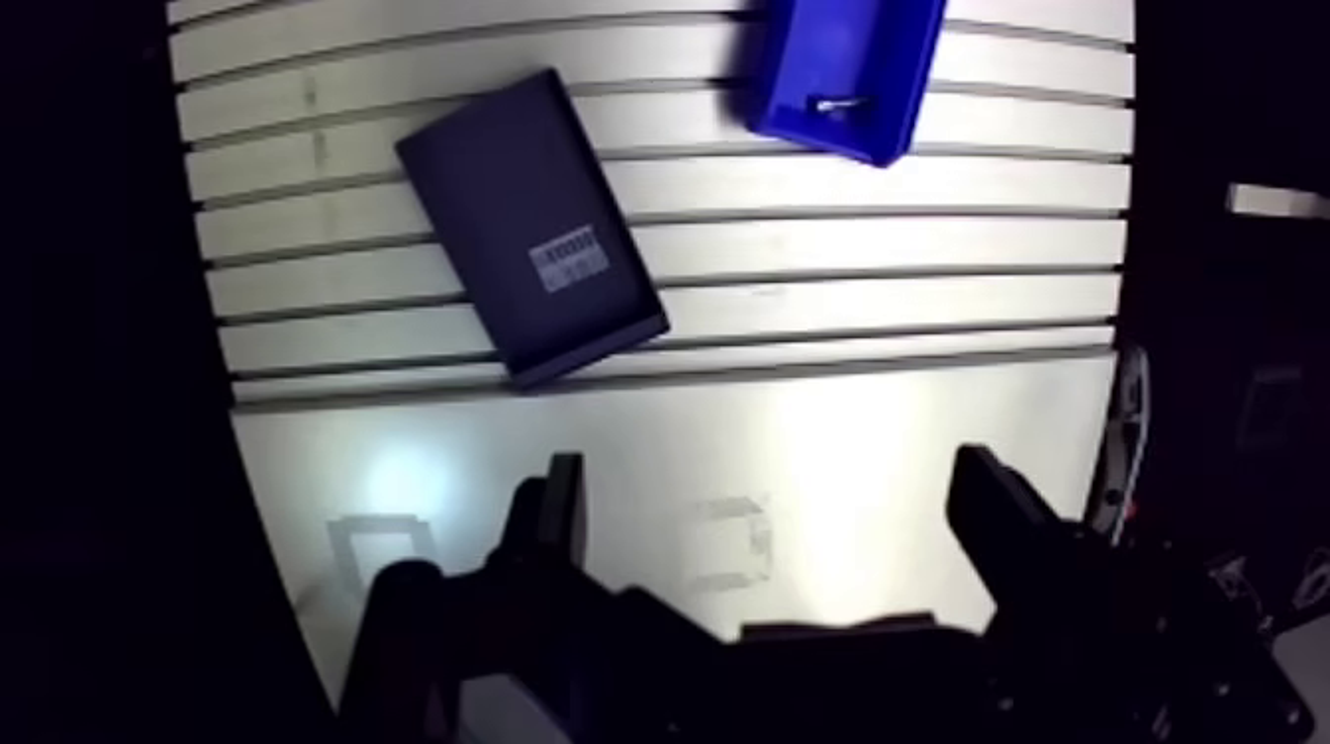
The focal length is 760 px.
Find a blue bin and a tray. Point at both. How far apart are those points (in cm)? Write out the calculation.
Blue bin: pixel (889, 48), depth ≈ 49.6 cm
Tray: pixel (497, 181), depth ≈ 53.4 cm
Gap across the image ≈ 30.2 cm
Depth gap = 53.4 - 49.6 = 3.8 cm
Distance = sqrt(gap across the image^2 + depth gap^2) = sqrt(30.2^2 + 3.8^2) = 30.4 cm
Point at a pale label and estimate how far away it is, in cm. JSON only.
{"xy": [569, 260], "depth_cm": 55.9}
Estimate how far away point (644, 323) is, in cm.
55.8
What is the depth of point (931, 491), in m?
0.643
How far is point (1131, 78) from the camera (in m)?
0.516
